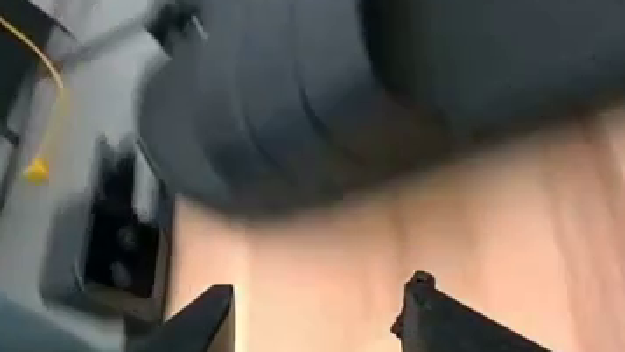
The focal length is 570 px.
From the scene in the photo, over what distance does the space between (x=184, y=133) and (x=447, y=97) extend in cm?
11.9

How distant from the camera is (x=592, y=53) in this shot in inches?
7.29

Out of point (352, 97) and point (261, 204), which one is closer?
point (352, 97)

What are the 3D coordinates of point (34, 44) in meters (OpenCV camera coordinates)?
(-1.097, -0.518, 2.183)

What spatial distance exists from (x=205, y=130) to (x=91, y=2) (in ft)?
7.657

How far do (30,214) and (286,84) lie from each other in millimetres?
1856

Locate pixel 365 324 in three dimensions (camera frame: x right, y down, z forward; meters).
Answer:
(0.019, 0.055, 0.208)

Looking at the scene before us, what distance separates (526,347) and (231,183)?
0.166 metres

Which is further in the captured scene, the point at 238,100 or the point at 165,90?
the point at 165,90

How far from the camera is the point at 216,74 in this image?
0.226 metres

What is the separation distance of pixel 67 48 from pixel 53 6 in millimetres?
389

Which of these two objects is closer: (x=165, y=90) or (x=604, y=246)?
(x=604, y=246)

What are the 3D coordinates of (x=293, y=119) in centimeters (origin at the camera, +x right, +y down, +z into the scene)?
(-0.7, -1.9, 19.9)

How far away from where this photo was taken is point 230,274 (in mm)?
250

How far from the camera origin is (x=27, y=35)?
7.106 feet

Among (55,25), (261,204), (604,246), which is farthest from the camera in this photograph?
(55,25)

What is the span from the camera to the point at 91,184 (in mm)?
247

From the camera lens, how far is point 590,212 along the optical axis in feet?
0.621

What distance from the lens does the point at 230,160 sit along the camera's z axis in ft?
0.732

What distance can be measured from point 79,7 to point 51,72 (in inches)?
12.70

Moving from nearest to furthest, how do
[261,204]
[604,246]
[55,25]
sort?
[604,246]
[261,204]
[55,25]

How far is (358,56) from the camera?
0.591 ft

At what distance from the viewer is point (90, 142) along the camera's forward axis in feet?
5.986
